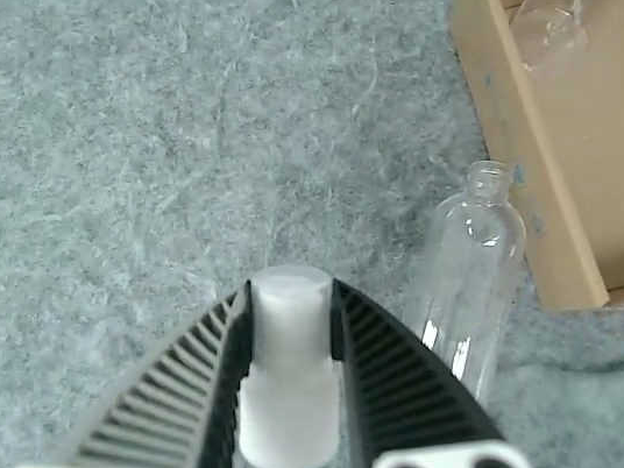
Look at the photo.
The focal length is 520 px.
Can you measure point (211, 64) to point (13, 276)?
1) 19.6 cm
2) 27.6 cm
3) 38.8 cm
4) 13.9 cm
4)
Distance of point (13, 276) from the lens?
1) 42.5 cm
2) 25.1 cm
2)
What distance is point (601, 158) from the camera at?
1) 52.8 cm
2) 24.2 cm
2)
